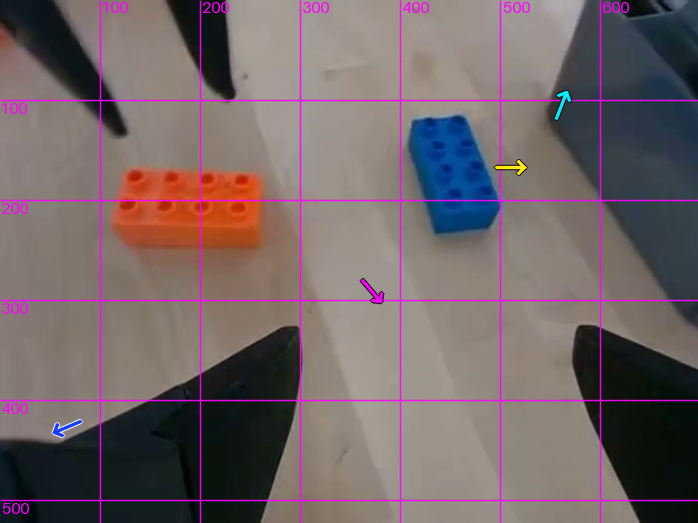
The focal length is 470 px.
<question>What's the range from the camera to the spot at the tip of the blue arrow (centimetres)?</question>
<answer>~19.1 cm</answer>
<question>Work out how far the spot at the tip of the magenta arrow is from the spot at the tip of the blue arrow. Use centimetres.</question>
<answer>~14.0 cm</answer>
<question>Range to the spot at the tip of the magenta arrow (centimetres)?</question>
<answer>~22.4 cm</answer>
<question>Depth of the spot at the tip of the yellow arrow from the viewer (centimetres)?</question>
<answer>~27.0 cm</answer>
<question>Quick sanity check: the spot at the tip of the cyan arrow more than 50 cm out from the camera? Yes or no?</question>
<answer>no</answer>
